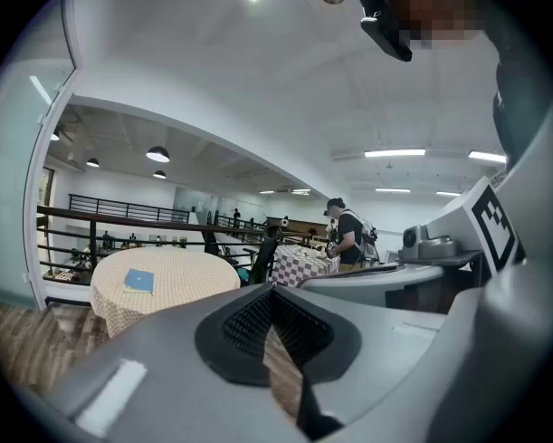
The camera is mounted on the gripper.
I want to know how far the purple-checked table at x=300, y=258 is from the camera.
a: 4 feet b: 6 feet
b
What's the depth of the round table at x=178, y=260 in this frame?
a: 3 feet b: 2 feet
a
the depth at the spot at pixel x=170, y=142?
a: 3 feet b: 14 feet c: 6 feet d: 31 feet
b
